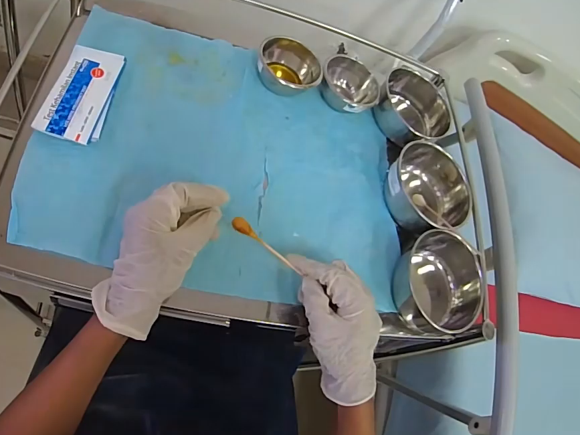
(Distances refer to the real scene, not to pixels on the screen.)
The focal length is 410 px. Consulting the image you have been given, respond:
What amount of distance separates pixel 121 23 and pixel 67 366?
41.5cm

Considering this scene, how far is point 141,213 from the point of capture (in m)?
0.32

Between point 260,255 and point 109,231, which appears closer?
point 109,231

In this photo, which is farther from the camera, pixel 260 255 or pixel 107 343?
pixel 260 255

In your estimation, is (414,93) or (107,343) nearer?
(107,343)

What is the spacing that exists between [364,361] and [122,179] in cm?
29.5

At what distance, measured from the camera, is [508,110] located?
2.914ft

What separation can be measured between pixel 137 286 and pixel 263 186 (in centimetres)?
19.3

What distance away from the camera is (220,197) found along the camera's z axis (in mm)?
368

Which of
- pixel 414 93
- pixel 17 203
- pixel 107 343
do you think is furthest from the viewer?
pixel 414 93

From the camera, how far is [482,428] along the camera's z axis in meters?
0.46

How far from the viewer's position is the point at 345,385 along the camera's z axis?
372 millimetres

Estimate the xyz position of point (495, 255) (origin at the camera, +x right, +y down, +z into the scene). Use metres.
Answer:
(0.308, 0.062, 0.554)

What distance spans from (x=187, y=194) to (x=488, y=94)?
837 mm

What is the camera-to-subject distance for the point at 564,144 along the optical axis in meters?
0.89

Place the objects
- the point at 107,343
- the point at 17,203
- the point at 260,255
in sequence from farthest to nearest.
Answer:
the point at 260,255 → the point at 17,203 → the point at 107,343

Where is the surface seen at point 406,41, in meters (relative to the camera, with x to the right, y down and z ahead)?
(0.306, -0.423, 0.929)

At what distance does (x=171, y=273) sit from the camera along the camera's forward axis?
0.32 m

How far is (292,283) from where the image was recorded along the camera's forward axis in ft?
1.38

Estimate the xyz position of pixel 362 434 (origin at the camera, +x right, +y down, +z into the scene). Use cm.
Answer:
(8.1, 21.6, 36.5)

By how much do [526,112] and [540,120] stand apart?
0.05 meters

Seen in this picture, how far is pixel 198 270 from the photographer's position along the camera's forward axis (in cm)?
38.3

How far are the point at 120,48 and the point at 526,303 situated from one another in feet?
2.82
